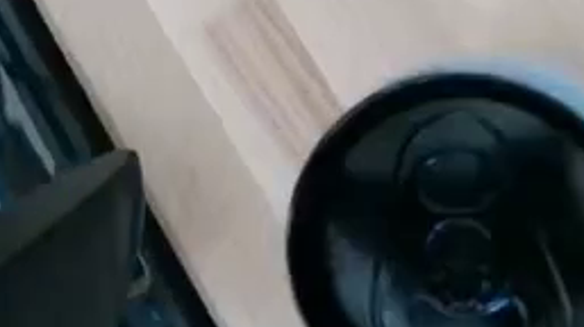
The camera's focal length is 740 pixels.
Which is at a greater distance from the camera, the spot at <223, 182> or the spot at <96, 232>? Return JSON.
Answer: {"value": "spot at <223, 182>"}
Estimate the distance between the camera and the spot at <148, 162>. [inches] Return JSON.
Answer: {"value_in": 12.4}
Estimate depth: the spot at <316, 5>. [inches] Return JSON.
Answer: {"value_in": 10.8}
Which is at less depth: the spot at <314, 103> or the spot at <496, 230>? Return JSON.
Answer: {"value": "spot at <496, 230>"}
